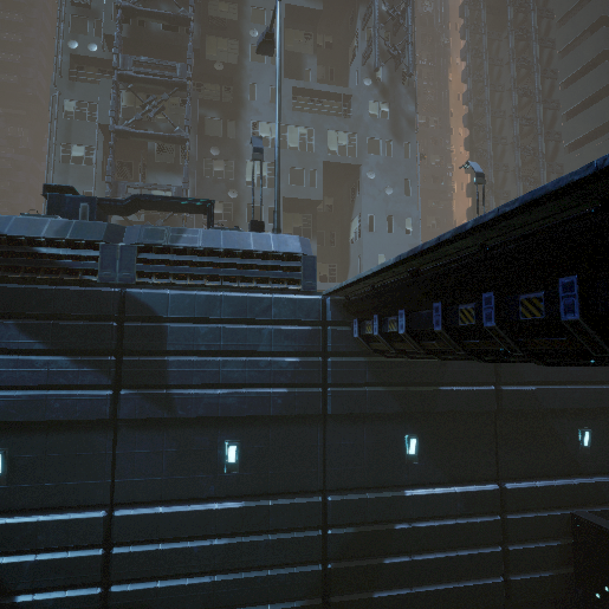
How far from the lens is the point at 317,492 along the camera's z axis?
11485mm

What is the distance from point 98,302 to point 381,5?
3356 centimetres

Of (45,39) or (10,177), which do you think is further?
(45,39)

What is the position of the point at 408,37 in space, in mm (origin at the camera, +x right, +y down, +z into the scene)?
(7411, -19273, 28319)

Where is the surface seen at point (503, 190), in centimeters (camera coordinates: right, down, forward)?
(2062, -1182, 4132)

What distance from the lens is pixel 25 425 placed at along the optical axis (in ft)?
31.1

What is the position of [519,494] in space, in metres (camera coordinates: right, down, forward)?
(7.01, 6.26, 12.78)

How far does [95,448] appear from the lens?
9.85 meters

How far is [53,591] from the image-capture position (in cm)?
912

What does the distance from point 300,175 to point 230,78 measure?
8.52 metres

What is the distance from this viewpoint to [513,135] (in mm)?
38212

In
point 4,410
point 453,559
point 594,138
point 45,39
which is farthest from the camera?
point 45,39

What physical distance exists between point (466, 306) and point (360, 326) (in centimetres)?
454

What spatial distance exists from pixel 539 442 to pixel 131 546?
1331 cm

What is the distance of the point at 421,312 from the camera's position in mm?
8132

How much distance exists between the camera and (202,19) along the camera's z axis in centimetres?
2695

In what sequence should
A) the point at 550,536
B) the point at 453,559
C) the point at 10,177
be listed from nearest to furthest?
the point at 453,559 < the point at 550,536 < the point at 10,177

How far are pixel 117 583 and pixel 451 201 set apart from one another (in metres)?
63.4

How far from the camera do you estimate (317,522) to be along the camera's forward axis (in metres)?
11.0

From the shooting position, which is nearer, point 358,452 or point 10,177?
point 358,452

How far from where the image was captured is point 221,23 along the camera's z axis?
26.9 m

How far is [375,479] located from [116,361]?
8515mm

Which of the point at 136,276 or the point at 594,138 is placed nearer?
the point at 136,276
